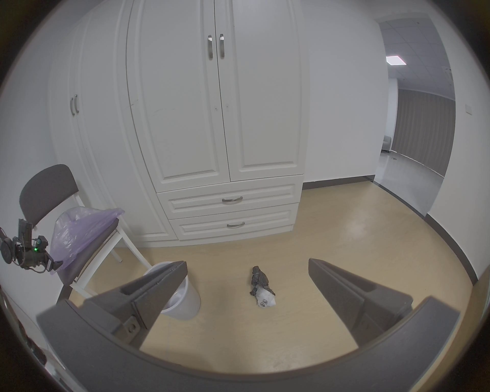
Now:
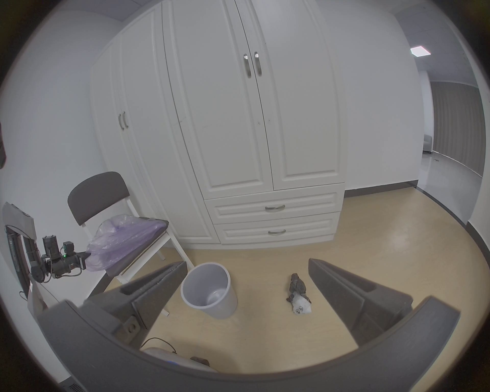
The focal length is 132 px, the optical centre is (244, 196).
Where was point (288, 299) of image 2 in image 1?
[251, 293]
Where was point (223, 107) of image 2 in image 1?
[178, 90]
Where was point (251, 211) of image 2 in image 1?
[207, 204]
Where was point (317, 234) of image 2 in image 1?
[276, 225]
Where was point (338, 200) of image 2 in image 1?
[296, 192]
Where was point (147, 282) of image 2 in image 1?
on the gripper
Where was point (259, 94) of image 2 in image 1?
[219, 78]
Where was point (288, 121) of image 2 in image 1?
[248, 109]
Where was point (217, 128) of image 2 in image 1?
[170, 112]
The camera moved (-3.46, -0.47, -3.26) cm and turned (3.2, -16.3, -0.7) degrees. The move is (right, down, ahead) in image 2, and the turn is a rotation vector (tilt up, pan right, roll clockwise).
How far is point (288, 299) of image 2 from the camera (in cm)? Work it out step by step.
In image 1: (251, 293)
Lens distortion: too large to triangulate
Depth: about 54.5 cm
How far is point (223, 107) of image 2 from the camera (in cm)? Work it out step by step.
In image 1: (178, 90)
Lens distortion: too large to triangulate
Depth: about 51.4 cm
